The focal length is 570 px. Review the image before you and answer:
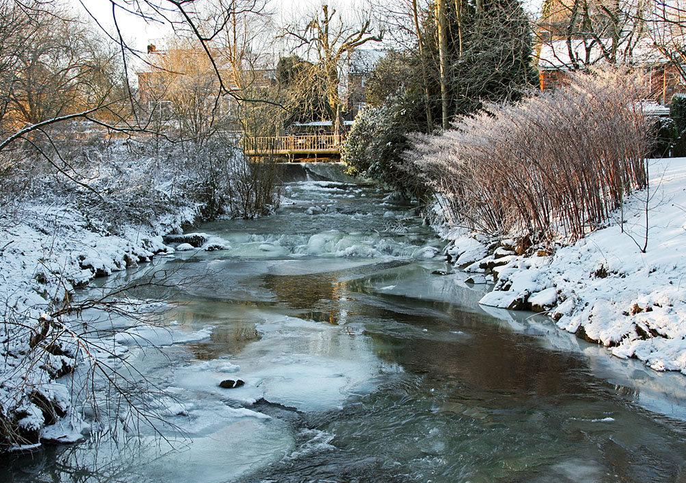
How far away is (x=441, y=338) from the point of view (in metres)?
7.08

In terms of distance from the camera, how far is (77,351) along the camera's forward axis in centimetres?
525

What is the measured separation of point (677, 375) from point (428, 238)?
9436 millimetres

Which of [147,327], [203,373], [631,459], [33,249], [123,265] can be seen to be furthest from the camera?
[123,265]

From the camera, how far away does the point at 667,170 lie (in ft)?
36.4

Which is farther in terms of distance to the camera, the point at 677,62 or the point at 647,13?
the point at 647,13

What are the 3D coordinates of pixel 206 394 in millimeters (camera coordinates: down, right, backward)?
(1424, -1262, -5265)

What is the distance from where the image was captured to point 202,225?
17.7 metres

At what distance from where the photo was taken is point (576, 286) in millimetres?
7816

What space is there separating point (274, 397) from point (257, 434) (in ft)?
2.27

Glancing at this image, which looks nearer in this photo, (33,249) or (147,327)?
(147,327)

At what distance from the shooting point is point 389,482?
3.84m

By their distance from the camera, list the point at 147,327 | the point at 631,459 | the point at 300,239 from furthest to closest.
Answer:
the point at 300,239 → the point at 147,327 → the point at 631,459

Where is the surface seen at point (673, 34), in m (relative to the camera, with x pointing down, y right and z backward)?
(-3.85, 6.14, -10.61)

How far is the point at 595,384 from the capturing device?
5.52 m

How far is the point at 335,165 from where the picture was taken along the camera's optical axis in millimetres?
31907

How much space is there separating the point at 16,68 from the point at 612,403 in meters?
10.2

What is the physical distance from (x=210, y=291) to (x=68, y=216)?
16.2ft

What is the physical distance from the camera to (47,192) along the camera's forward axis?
1308 centimetres

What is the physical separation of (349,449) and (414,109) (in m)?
17.1

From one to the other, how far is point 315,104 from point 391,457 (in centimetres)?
3812

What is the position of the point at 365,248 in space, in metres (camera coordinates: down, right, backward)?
(0.16, 0.55, -13.64)

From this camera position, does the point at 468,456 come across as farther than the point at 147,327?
No
